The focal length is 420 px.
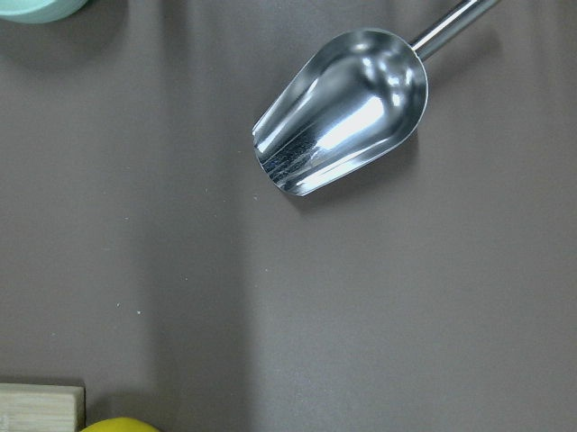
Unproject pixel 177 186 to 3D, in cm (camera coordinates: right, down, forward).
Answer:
(-10.0, -2.5, 37.1)

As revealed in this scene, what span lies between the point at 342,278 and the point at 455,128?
0.16 metres

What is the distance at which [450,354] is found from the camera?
35.8 cm

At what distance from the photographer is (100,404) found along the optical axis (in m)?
0.37

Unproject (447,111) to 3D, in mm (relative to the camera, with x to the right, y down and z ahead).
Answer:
(137, -90, 361)

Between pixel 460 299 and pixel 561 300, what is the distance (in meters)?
0.09

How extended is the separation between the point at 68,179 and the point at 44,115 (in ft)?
0.21

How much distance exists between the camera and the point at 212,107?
0.37 metres

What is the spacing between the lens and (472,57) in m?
0.36

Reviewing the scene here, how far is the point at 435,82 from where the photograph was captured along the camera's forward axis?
36.2 cm

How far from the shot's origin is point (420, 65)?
311mm

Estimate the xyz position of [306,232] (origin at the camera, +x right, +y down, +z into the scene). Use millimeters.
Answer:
(14, 16, 365)

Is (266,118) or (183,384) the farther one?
(183,384)

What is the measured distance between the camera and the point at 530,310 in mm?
356

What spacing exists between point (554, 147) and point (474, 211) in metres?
0.09

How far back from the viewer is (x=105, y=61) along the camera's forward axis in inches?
14.78

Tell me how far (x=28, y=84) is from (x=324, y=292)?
1.074ft

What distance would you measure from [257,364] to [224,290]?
0.07 meters

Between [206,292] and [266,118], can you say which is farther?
[206,292]

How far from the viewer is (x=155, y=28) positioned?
37.4 centimetres
